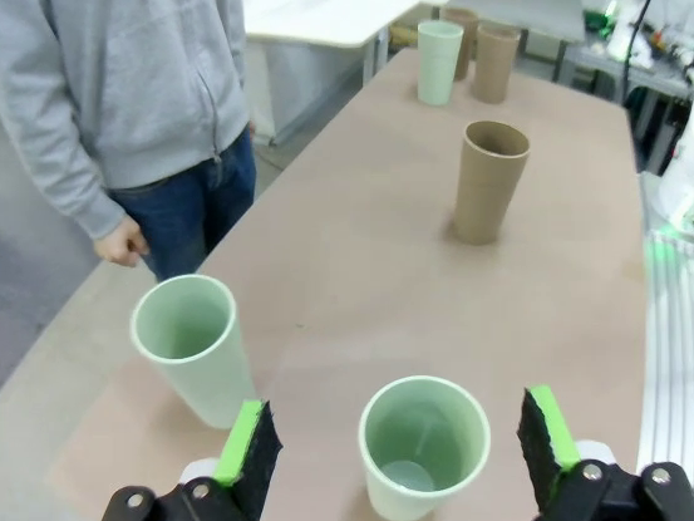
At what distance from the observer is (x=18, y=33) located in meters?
0.430

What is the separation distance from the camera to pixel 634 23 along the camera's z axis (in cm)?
152.5

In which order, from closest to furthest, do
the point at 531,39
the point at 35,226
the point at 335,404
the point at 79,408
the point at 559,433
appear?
the point at 559,433 → the point at 335,404 → the point at 79,408 → the point at 35,226 → the point at 531,39

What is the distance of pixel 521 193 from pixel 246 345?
0.492 m

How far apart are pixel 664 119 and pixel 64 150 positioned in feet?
7.304

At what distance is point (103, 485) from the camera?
39.1 centimetres

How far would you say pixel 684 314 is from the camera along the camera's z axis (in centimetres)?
70.1

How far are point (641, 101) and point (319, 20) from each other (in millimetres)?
1896

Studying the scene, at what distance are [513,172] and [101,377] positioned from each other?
5.049 feet

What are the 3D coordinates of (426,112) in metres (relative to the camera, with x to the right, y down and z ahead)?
(0.159, -0.299, 0.879)

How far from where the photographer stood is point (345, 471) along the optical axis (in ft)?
1.364

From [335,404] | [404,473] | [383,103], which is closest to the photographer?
[404,473]

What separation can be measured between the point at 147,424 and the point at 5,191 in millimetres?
2703

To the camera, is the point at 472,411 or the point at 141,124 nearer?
the point at 472,411

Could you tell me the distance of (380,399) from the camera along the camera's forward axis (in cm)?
30.6

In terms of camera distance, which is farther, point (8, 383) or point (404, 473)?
point (8, 383)

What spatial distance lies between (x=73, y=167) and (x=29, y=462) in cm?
126.1

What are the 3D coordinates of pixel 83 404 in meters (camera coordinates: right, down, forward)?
(-0.939, 0.508, 1.378)

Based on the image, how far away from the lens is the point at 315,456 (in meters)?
0.427

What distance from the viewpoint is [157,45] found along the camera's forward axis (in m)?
0.586

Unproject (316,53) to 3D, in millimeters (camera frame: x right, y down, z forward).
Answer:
(-175, -1197, 2450)

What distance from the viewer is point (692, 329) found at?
67.7 centimetres

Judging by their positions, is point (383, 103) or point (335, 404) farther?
point (383, 103)
